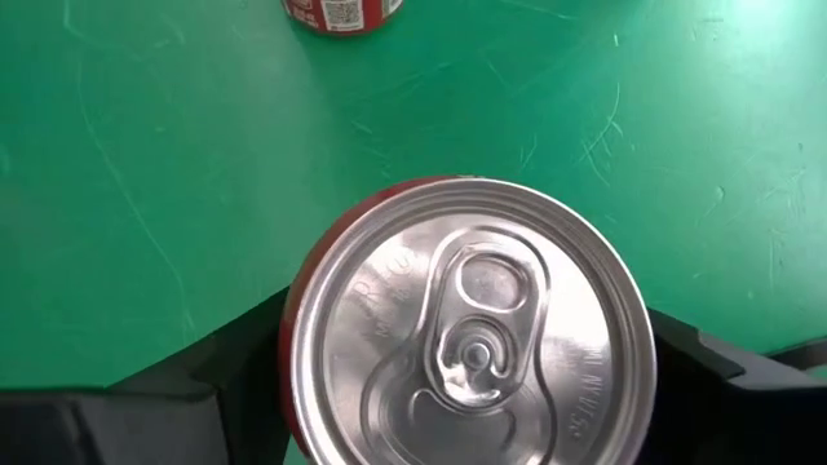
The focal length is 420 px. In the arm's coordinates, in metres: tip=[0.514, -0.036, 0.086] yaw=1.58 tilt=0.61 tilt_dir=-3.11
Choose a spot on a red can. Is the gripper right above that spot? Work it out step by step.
Red can: pixel (468, 337)
Spot straight below the gripper: (451, 300)
Offset right in the picture ≈ -0.001 m
Offset up in the picture ≈ -0.009 m
Picture right, in the arm's axes = (cos(yaw), sin(yaw)) = (cos(1.58), sin(1.58)) = (-0.009, 1.000)
Picture up, in the arm's axes = (-sin(yaw), cos(yaw)) = (-1.000, -0.009)
Move = offset right · picture right + offset up · picture up = -0.001 · (-0.009, 1.000) + (-0.009) · (-1.000, -0.009) = (0.009, -0.001) m
New position = tip + move = (0.514, -0.036) + (0.009, -0.001) = (0.523, -0.037) m
Length of the move = √(0.009² + (-0.001)²) = 0.009 m
Lined up (within 0.02 m)? 0.009 < 0.02, so yes
